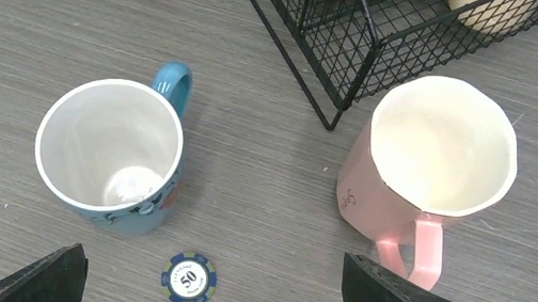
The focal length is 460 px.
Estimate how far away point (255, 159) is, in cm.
36.8
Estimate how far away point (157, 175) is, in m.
0.353
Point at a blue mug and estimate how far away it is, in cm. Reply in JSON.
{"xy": [109, 137], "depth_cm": 31.5}
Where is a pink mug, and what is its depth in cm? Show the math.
Position in the image: (429, 165)
Edges: (371, 239), (484, 95)
Apparent span = √((484 − 371)² + (239 − 95)²) = 183 px
True span ≈ 10.7 cm
Distance from the camera = focal length × true span ÷ apparent span = 460 × 10.7 ÷ 183 = 26.9 cm
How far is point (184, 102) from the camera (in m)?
0.324
